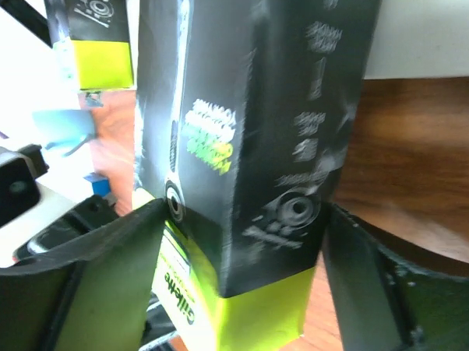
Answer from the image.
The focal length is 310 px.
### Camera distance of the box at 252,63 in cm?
9.0 cm.

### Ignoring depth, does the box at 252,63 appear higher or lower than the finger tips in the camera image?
Higher.

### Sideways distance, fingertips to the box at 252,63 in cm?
0.4 cm to the right.

